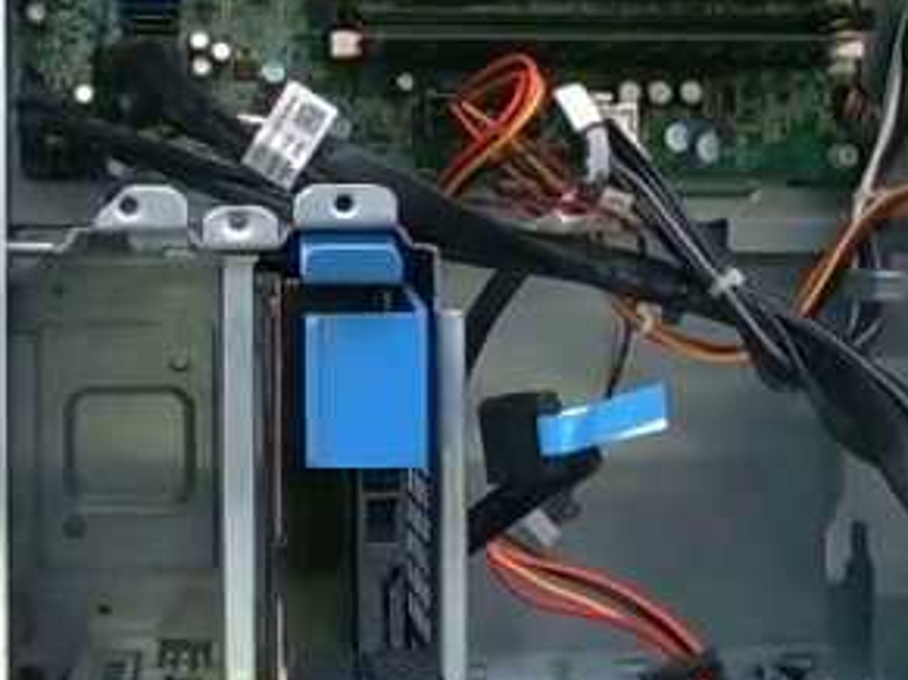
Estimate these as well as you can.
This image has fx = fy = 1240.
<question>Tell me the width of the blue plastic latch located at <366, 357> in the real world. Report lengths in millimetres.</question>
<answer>Around 21 millimetres, I'd say.</answer>
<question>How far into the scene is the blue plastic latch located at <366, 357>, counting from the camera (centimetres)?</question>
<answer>Approximately 21.0 centimetres.</answer>
